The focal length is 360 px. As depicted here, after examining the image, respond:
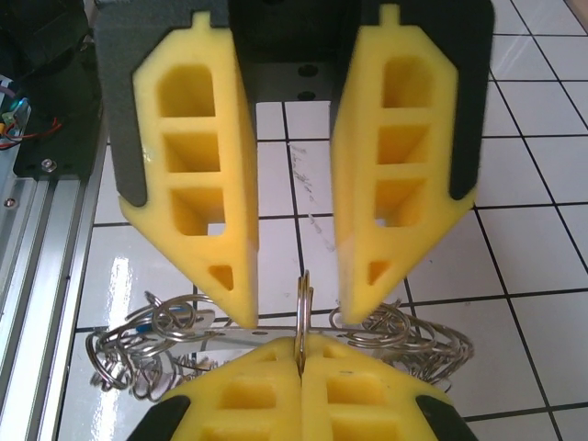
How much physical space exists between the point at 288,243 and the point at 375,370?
0.951 ft

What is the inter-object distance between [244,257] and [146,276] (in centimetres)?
28.7

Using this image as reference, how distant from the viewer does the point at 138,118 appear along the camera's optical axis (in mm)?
72

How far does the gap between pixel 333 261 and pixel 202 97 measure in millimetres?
288

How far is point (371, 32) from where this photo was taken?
7.0 cm

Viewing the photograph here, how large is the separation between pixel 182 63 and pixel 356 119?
36 mm

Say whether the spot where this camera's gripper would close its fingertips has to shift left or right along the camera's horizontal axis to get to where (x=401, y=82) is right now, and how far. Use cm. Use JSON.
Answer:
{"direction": "right", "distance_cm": 2.1}

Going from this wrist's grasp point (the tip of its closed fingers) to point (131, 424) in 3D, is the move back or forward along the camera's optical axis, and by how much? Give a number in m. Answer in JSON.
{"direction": "forward", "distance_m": 0.185}

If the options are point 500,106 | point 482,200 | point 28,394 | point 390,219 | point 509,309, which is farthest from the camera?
point 500,106

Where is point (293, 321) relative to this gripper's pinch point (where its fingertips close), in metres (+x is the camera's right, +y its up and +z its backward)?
(-0.002, -0.052, -0.232)

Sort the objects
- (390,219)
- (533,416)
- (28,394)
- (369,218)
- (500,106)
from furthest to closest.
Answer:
(500,106) → (533,416) → (28,394) → (390,219) → (369,218)

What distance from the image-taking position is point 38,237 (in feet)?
1.112

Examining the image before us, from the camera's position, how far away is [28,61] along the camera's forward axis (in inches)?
12.01

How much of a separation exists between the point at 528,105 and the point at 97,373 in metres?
0.586

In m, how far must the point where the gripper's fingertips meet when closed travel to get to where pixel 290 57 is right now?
0.086

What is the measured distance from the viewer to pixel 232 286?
81mm

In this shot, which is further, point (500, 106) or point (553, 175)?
point (500, 106)

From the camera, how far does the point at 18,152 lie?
368 millimetres

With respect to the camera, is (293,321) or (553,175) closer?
(293,321)

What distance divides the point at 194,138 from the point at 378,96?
1.51 inches

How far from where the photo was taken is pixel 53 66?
337 mm

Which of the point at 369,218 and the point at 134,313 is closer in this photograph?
the point at 369,218

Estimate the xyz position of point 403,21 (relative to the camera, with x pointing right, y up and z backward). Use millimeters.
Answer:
(21, 40, -70)

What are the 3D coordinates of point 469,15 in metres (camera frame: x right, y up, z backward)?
(0.034, 0.041, -0.070)

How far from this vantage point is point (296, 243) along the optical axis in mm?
360

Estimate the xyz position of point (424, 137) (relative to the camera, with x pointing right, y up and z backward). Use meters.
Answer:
(0.028, 0.018, -0.077)

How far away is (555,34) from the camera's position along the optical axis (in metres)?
0.567
